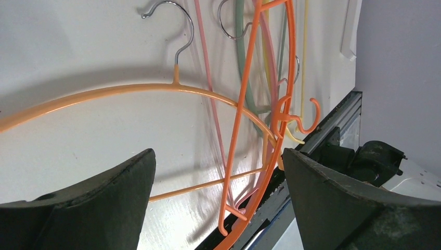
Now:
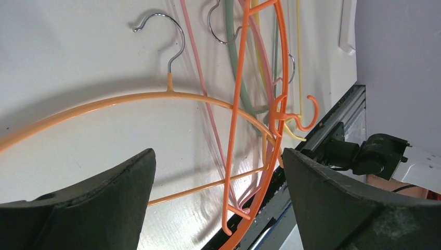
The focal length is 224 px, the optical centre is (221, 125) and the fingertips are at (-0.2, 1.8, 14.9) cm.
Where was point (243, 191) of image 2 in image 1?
[240, 192]
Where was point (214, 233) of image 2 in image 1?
[209, 232]
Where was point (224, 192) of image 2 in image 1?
[223, 191]
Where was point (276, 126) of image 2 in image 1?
[278, 127]
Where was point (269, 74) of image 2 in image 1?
[274, 74]
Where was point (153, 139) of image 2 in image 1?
[154, 133]
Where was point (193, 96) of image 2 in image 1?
[198, 90]
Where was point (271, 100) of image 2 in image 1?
[275, 100]
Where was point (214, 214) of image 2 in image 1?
[210, 213]
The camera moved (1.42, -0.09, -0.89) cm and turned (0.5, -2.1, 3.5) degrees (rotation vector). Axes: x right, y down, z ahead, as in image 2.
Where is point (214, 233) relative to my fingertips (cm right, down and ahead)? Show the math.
In image 1: (209, 232)
Lens distortion: small
Without the rotation = (209, 232) rotated by (-0.5, 2.1, -3.5) degrees = (224, 235)
Parallax in x = 224 - 214 = 10 px
Pixels from centre = 224 - 221 = 3 px
Depth = (focal length * move right - pixels from centre * move ahead) / parallax = (224 * 1.42 - 3 * (-0.89)) / 10 = (318.08 - (-2.67)) / 10 = 320.75 / 10 = 32.1 cm
Right of the camera = (x - centre x) * depth / focal length = (214 - 221) * 32.1 / 224 = -1.0 cm
Down from the camera = (y - centre y) * depth / focal length = (233 - 125) * 32.1 / 224 = 15.5 cm
From the fingertips = (right, down, depth) - fingertips = (-1.0, 15.5, 32.1) - (-0.2, 1.8, 14.9) = (-0.8, 13.7, 17.2) cm
Would the fingertips close on that exact spot? no
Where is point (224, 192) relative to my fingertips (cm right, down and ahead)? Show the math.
In image 1: (223, 191)
Lens distortion: small
Without the rotation = (223, 191) rotated by (-0.5, 2.1, -3.5) degrees = (235, 193)
Parallax in x = 235 - 224 = 11 px
Pixels from centre = 235 - 221 = 14 px
Depth = (focal length * move right - pixels from centre * move ahead) / parallax = (224 * 1.42 - 14 * (-0.89)) / 11 = (318.08 - (-12.46)) / 11 = 330.54 / 11 = 30.0 cm
Right of the camera = (x - centre x) * depth / focal length = (224 - 221) * 30.0 / 224 = 0.4 cm
Down from the camera = (y - centre y) * depth / focal length = (192 - 125) * 30.0 / 224 = 9.0 cm
From the fingertips = (right, down, depth) - fingertips = (0.4, 9.0, 30.0) - (-0.2, 1.8, 14.9) = (0.6, 7.2, 15.1) cm
Would the fingertips close on that exact spot? no
